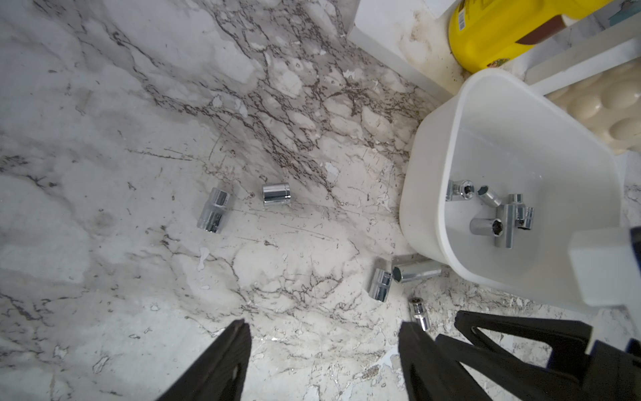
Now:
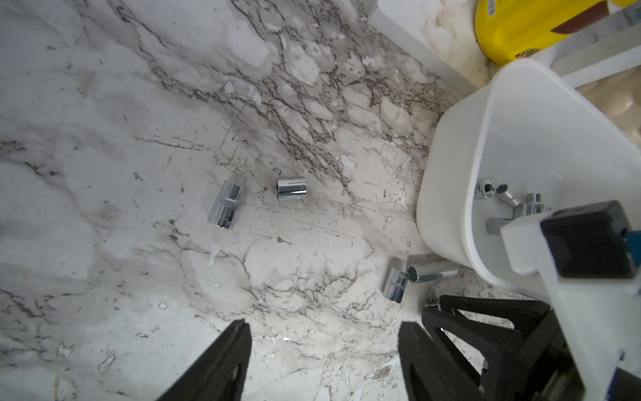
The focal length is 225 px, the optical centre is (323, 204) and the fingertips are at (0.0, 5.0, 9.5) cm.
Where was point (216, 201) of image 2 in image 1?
[205, 207]
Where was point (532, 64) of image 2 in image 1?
[499, 73]
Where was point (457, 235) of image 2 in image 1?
[433, 235]
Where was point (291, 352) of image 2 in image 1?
[279, 351]
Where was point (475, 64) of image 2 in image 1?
[451, 73]
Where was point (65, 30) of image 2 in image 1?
[65, 55]
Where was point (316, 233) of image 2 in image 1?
[302, 236]
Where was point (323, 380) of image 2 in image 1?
[312, 379]
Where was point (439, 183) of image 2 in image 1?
[418, 186]
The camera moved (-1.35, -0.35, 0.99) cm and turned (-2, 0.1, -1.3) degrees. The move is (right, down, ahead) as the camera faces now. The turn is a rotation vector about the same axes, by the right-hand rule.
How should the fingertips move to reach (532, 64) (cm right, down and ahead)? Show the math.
Same point in image 1: (499, 73)
Lens distortion: small
Corrected for the turn = (499, 73) rotated by (2, -0.1, 1.3) degrees = (505, 67)
Parallax in x = 505 − 532 = -27 px
Pixels from centre = 505 − 323 = 182 px
Depth = (focal length × move right − pixels from centre × move ahead) / parallax = (225 × (-1.35) − 182 × 0.99) / (-27) = (-303.75 − 180.18) / (-27) = -483.93 / (-27) = 17.9 cm
Right of the camera ≈ 16.7 cm
Down from the camera ≈ -10.4 cm
From the fingertips = (right, down, depth) − fingertips = (16.7, -10.4, 17.9) − (0.0, 5.0, 9.5) = (16.7, -15.4, 8.4) cm
Between the fingers? no
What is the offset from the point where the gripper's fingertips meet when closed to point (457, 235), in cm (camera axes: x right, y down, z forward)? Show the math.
Same point in image 1: (433, 235)
Lens distortion: small
Corrected for the turn = (433, 235) rotated by (2, -0.1, 1.3) degrees = (431, 229)
Parallax in x = 431 − 457 = -26 px
Pixels from centre = 431 − 323 = 108 px
Depth = (focal length × move right − pixels from centre × move ahead) / parallax = (225 × (-1.35) − 108 × 0.99) / (-26) = (-303.75 − 106.92) / (-26) = -410.67 / (-26) = 15.8 cm
Right of the camera ≈ 9.4 cm
Down from the camera ≈ 2.0 cm
From the fingertips = (right, down, depth) − fingertips = (9.4, 2.0, 15.8) − (0.0, 5.0, 9.5) = (9.4, -3.0, 6.3) cm
Between the fingers? no
